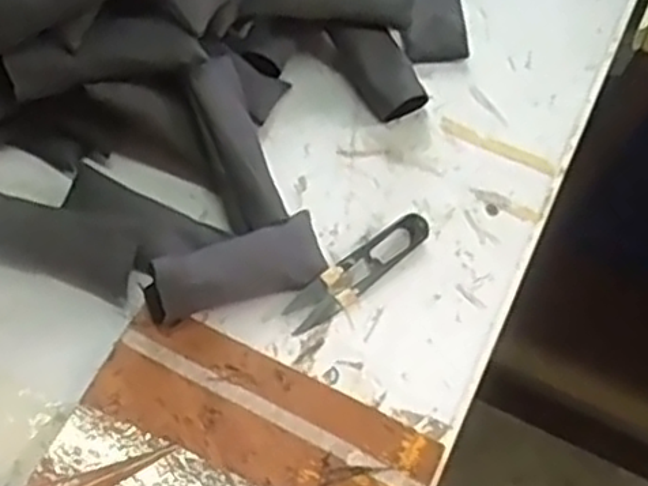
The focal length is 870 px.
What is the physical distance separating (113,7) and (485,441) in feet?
3.09

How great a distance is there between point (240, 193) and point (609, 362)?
816 millimetres

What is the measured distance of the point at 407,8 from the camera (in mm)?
553

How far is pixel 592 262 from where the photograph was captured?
1.13 metres

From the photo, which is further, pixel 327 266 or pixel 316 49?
pixel 316 49

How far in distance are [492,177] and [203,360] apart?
0.21m

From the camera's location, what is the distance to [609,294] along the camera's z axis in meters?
1.13

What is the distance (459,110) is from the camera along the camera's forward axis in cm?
56.8

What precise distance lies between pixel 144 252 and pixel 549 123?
270 mm

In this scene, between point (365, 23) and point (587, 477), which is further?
point (587, 477)

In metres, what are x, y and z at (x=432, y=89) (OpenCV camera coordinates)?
(0.067, -0.096, 0.572)

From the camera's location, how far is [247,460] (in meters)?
0.43

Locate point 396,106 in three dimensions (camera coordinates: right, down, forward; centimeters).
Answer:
(4.3, -8.2, 54.8)

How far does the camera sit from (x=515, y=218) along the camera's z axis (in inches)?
20.96

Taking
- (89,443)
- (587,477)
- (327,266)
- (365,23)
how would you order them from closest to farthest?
(89,443)
(327,266)
(365,23)
(587,477)

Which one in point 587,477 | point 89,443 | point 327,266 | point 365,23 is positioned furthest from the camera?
point 587,477

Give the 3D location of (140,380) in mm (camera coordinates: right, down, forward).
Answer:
(-96, 72, 441)

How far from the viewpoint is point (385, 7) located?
54.9 cm

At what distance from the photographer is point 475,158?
0.55m

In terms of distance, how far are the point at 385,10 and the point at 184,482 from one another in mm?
310

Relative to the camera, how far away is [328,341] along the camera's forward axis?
18.78 inches

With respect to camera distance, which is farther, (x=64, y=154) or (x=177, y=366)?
(x=64, y=154)
